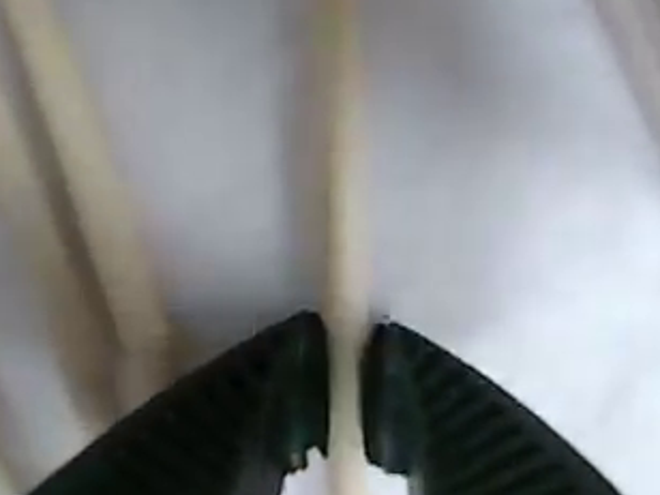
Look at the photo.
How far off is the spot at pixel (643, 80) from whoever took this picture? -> About 4.9 inches
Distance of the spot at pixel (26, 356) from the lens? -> About 5.0 inches
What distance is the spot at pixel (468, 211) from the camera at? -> About 5.0 inches
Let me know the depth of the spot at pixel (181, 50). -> About 4.7 inches
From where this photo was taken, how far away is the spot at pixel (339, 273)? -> About 5.0 inches
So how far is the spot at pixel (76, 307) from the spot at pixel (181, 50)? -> About 1.4 inches
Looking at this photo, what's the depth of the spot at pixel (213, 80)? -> About 4.7 inches
